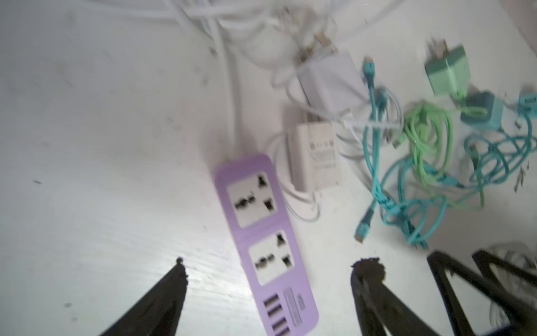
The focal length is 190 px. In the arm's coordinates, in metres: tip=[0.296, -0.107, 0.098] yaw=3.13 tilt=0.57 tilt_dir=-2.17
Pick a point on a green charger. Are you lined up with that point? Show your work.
Green charger: at (447, 71)
Going straight down, the gripper lands at: (240, 233)
Error right in the picture: about 0.265 m
Error up in the picture: about 0.160 m
Picture right, in the arm's axes = (cos(yaw), sin(yaw)) = (cos(3.13), sin(3.13)) = (-1.000, 0.012)
Picture up, in the arm's axes = (-sin(yaw), cos(yaw)) = (-0.012, -1.000)
Move = error right * picture right + error up * picture up = 0.265 * (-1.000, 0.012) + 0.160 * (-0.012, -1.000) = (-0.267, -0.157) m
Goal = tip + move = (0.296, -0.107) + (-0.267, -0.157) = (0.029, -0.264) m
Length of the move = sqrt((-0.267)^2 + (-0.157)^2) = 0.310 m
Lined up (within 0.02 m)? 0.310 >= 0.02, so no
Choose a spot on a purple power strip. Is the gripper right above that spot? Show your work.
Purple power strip: at (264, 241)
Going straight down, the gripper lands at: (240, 233)
Error right in the picture: about 0.020 m
Error up in the picture: about -0.010 m
Picture right, in the arm's axes = (cos(yaw), sin(yaw)) = (cos(3.13), sin(3.13)) = (-1.000, 0.012)
Picture up, in the arm's axes = (-sin(yaw), cos(yaw)) = (-0.012, -1.000)
Move = error right * picture right + error up * picture up = 0.020 * (-1.000, 0.012) + (-0.010) * (-0.012, -1.000) = (-0.020, 0.010) m
Goal = tip + move = (0.296, -0.107) + (-0.020, 0.010) = (0.276, -0.097) m
Length of the move = sqrt((-0.020)^2 + 0.010^2) = 0.022 m
Lined up (within 0.02 m)? 0.022 >= 0.02, so no
